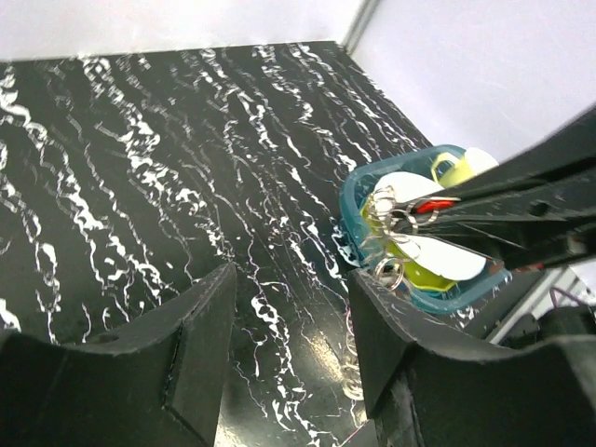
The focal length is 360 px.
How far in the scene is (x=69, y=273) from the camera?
16.20 inches

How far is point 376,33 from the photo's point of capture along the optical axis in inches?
35.31

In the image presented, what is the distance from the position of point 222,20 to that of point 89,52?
0.818 ft

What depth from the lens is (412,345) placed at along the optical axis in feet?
0.224

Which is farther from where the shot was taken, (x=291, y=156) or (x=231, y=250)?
(x=291, y=156)

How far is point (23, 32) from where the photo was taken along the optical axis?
52.8 cm

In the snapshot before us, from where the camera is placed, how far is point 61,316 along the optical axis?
385mm

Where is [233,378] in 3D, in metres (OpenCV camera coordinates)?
(-0.075, 0.173, 0.413)

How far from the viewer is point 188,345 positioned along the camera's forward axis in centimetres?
8.7

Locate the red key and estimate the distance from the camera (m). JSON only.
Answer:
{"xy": [430, 206], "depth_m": 0.217}

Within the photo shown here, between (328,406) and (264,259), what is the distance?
205 millimetres

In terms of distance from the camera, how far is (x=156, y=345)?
0.069 metres

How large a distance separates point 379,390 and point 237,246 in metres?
0.430

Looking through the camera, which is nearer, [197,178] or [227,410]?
[227,410]

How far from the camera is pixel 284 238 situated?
542 mm

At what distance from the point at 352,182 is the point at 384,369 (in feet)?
1.527

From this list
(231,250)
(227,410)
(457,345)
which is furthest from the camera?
(231,250)

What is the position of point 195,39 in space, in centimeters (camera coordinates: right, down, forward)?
(-20.3, -36.5, 70.2)
